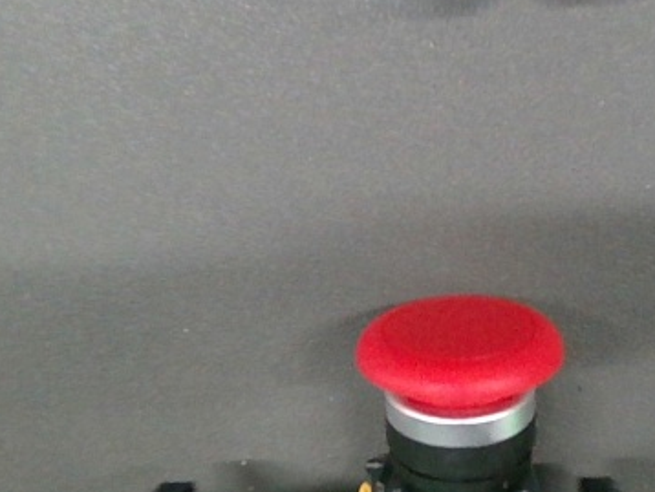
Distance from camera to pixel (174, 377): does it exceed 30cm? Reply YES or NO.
NO.

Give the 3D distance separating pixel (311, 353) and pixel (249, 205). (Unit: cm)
3.5cm.

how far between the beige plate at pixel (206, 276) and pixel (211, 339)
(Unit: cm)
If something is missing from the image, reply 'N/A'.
N/A

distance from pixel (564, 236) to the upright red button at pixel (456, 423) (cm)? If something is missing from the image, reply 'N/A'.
4.6cm.

